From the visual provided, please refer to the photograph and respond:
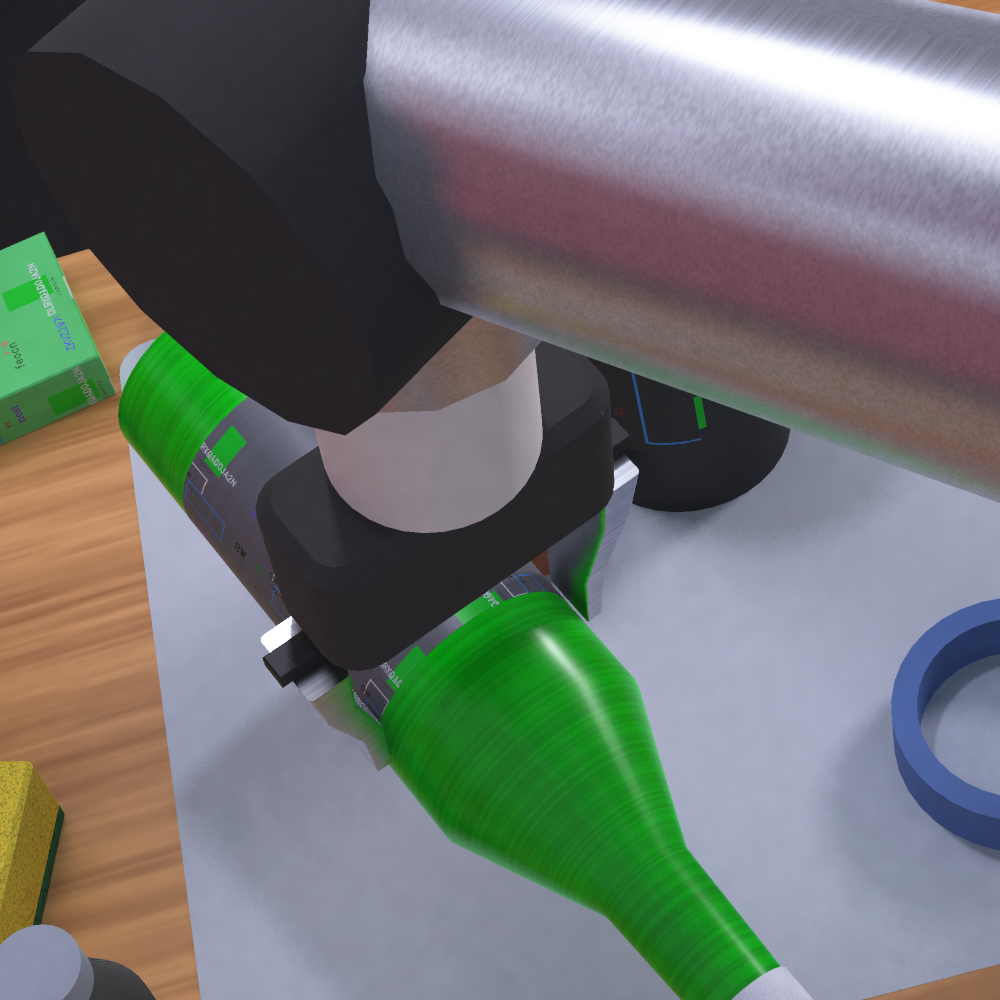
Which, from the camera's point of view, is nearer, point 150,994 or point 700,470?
point 150,994

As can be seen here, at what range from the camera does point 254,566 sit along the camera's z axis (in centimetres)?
76.9

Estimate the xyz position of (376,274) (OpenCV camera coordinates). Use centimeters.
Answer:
(-2.4, -4.3, 45.9)

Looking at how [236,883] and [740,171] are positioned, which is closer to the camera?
[740,171]

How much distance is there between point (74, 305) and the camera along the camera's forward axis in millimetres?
1072

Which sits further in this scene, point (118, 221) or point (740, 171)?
point (118, 221)

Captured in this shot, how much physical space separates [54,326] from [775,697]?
36.8 centimetres

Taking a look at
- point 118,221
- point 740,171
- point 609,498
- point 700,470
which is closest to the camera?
point 740,171

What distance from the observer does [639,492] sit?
97.9 cm

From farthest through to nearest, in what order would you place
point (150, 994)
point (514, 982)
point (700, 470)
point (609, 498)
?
1. point (700, 470)
2. point (514, 982)
3. point (150, 994)
4. point (609, 498)

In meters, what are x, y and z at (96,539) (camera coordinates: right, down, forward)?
(-0.172, 0.017, 1.027)

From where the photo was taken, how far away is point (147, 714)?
97.0cm

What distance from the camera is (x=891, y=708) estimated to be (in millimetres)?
884

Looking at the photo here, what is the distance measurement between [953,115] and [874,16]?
0.04m

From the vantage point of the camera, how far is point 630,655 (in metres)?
0.95

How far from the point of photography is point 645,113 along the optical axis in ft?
1.34

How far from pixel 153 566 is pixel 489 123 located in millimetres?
607

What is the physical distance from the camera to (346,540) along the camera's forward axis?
622 mm

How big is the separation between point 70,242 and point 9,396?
1162 mm

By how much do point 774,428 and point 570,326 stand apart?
0.54 metres

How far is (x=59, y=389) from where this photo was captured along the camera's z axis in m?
1.06

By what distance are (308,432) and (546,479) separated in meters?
0.14

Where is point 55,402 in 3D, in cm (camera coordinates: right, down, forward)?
(-19.6, -4.3, 106.2)
